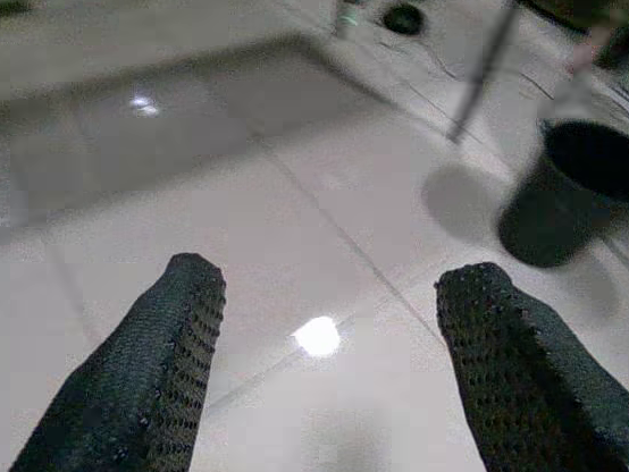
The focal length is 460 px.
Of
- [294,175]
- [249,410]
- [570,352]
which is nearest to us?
[570,352]

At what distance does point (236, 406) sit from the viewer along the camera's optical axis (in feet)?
2.404

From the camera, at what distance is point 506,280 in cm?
8.4

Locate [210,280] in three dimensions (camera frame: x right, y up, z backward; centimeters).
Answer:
(-2.0, -0.9, -9.0)

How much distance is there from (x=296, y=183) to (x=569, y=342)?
983 millimetres

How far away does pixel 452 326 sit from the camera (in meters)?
0.096

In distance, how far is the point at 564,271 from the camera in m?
0.956

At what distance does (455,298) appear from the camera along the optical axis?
95 millimetres

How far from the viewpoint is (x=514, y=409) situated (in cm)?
7.1

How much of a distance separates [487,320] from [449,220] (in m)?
0.973

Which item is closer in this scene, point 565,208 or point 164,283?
point 164,283

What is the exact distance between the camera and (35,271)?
2.821 ft

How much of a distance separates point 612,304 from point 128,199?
1004mm

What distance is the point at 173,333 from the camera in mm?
67

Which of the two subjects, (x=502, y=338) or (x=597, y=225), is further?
(x=597, y=225)

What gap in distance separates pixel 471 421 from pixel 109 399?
2.55 inches

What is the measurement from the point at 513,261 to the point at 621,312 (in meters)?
0.214

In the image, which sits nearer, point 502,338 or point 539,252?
point 502,338

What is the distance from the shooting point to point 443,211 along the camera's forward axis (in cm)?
103.0

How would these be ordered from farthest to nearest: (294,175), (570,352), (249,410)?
(294,175)
(249,410)
(570,352)

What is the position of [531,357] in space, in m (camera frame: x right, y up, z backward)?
(0.032, -0.018, -0.067)

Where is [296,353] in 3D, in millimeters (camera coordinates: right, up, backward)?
(-31, -203, -799)
